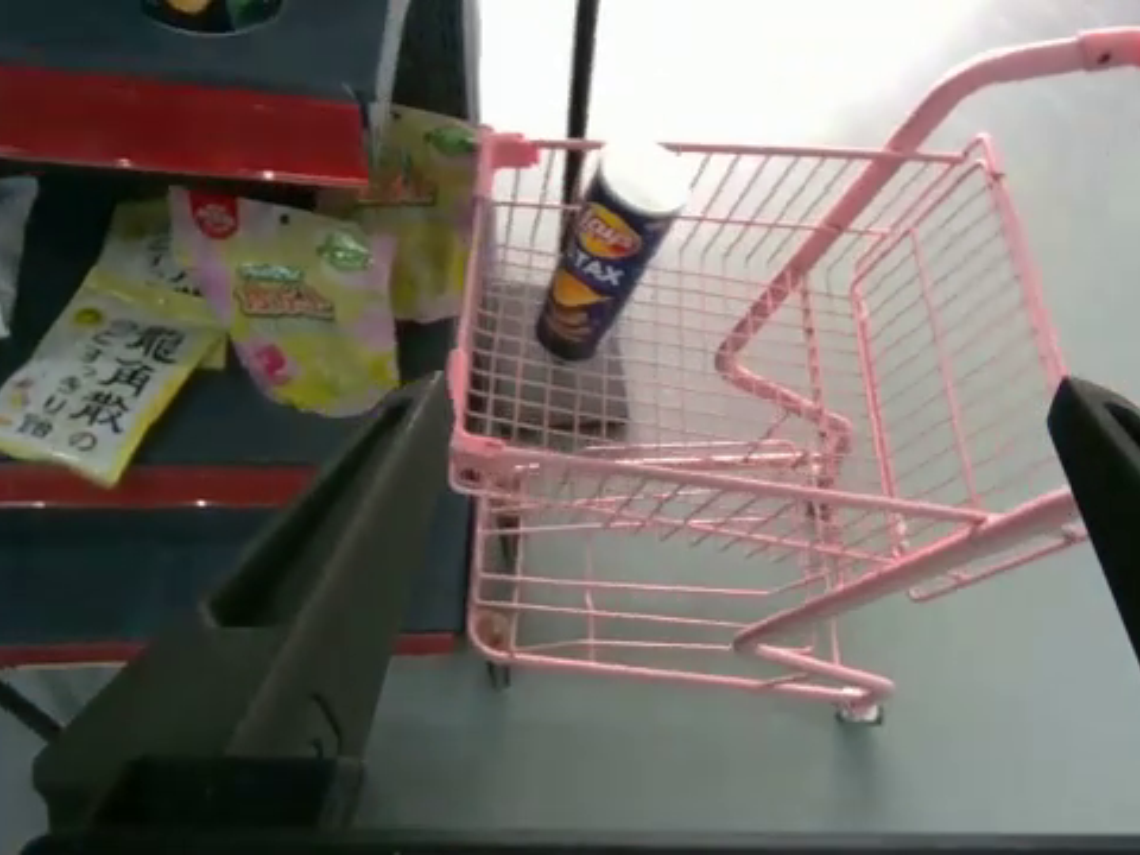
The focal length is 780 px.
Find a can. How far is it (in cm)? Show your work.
Position in the image: (635, 193)
Edge pixels: (571, 236), (647, 268)
Span in pixels = sqrt((647 - 571)**2 + (268 - 236)**2) = 82 px
True span ~ 6.1 cm
Distance from the camera = focal length * true span / span in pixels = 780 * 6.1 / 82 = 58.0 cm
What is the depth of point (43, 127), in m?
0.349
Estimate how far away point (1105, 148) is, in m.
2.113
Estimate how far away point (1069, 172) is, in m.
2.035
